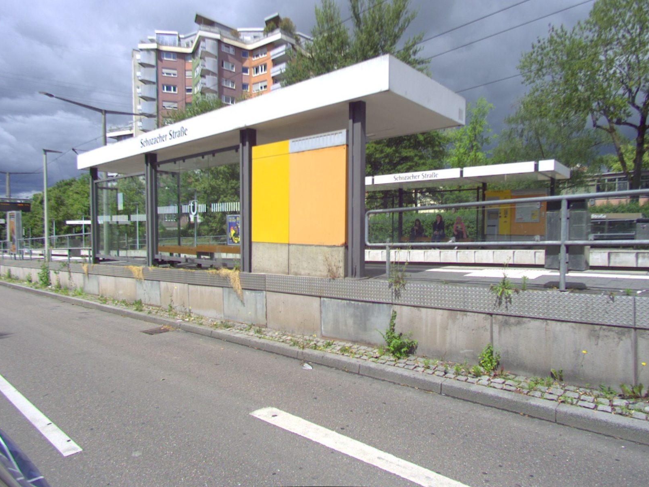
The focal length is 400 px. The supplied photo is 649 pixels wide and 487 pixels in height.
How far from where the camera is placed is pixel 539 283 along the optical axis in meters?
4.09

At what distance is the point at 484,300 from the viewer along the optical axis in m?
4.18

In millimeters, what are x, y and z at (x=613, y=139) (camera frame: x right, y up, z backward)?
(21298, 7438, -29809)

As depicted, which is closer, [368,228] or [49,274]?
[368,228]

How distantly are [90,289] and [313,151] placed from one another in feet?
30.1

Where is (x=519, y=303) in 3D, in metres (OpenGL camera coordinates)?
(1.92, -0.57, -3.99)

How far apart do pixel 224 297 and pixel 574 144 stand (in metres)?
33.6

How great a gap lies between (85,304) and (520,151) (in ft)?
116

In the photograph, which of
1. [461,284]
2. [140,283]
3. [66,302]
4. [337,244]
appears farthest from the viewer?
[66,302]

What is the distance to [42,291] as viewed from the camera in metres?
13.3

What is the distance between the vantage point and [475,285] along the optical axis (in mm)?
4344

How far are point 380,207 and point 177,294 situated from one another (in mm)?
5154

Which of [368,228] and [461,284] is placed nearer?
[461,284]

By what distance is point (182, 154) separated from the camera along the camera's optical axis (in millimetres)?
9343

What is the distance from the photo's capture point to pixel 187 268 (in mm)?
8323

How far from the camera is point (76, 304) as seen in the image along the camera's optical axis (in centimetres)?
1073

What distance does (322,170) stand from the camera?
572 centimetres

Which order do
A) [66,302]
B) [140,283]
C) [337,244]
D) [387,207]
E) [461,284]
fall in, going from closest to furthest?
[461,284], [387,207], [337,244], [140,283], [66,302]

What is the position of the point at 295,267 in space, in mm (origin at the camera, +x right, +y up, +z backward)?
(-439, -353, -6126)

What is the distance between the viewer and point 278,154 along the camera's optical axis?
21.0 ft

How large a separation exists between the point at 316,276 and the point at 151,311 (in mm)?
4541

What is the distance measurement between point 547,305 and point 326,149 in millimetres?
3342

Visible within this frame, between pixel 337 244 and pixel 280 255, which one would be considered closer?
pixel 337 244
